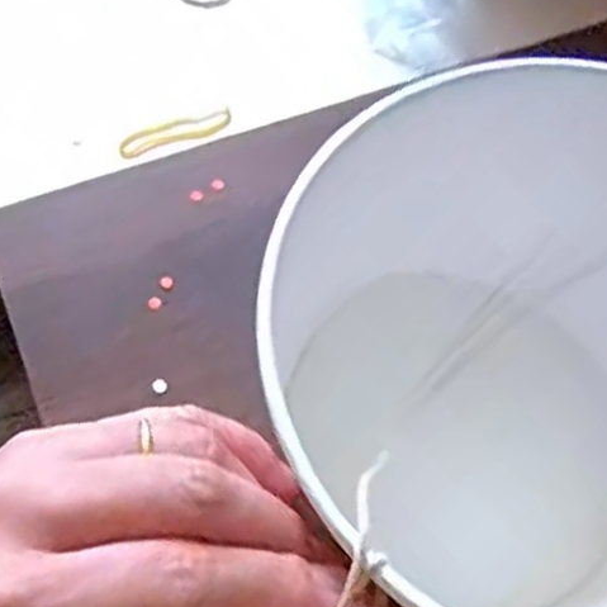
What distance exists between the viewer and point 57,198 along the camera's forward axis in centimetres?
38.8

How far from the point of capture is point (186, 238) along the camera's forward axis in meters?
0.385

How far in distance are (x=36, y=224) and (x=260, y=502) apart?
0.215 m

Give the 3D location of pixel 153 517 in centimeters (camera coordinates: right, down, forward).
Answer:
(-3.3, 4.6, 19.7)

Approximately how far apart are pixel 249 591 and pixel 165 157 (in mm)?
247

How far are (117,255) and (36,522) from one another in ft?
0.669

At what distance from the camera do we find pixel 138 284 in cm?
37.6

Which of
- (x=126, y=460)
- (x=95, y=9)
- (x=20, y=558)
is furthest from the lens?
(x=95, y=9)

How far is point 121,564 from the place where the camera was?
7.44 inches

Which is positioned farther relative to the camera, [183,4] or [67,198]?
[183,4]

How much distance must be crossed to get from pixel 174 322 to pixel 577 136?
0.175 meters

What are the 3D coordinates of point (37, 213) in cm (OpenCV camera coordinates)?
(-11.6, -3.9, 38.4)

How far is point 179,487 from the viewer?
0.201m

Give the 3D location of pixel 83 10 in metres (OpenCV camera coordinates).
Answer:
(-0.112, -0.149, 0.445)

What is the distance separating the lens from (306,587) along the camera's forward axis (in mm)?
208

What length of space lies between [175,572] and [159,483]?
0.019 metres

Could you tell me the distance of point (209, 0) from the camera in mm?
444

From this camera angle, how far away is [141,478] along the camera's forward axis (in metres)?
0.201

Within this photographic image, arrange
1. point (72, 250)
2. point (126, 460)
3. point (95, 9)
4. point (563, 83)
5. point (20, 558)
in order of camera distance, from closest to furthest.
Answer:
point (20, 558) → point (126, 460) → point (563, 83) → point (72, 250) → point (95, 9)

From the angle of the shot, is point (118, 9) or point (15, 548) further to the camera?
point (118, 9)

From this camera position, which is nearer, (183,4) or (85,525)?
(85,525)

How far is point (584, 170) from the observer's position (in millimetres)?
278
